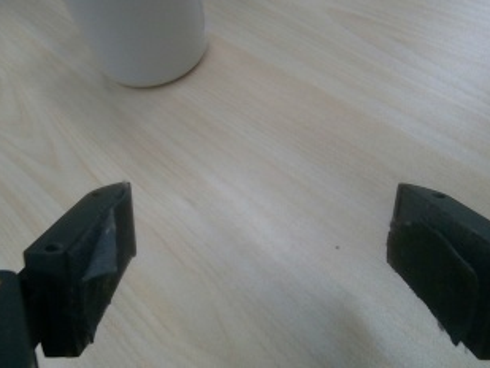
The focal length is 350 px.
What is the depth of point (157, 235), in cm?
15.3
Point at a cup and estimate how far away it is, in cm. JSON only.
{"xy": [140, 23], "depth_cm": 16.5}
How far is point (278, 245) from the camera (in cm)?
14.4
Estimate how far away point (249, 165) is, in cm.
16.7
